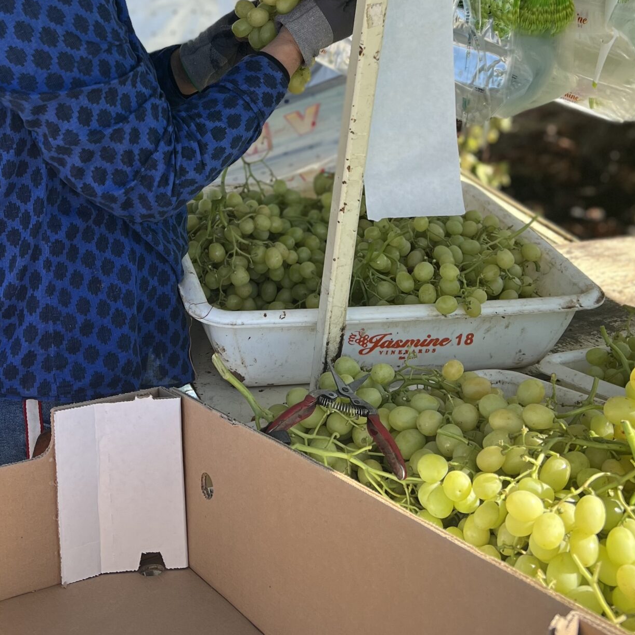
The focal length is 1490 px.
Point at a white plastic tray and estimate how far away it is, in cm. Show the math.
Position in the image: (401, 327)
Edges: (214, 343), (601, 299)
Span in the image = √((601 - 214)² + (343 - 299)²) = 389 px
True span ≈ 45.8 cm
Distance = focal length · true span / span in the image = 1490 · 45.8 / 389 = 175.4 cm
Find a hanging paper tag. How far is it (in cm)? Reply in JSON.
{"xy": [421, 13], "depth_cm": 156.9}
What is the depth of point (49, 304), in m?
1.609
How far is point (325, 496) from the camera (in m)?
1.299
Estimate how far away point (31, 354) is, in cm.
161.4
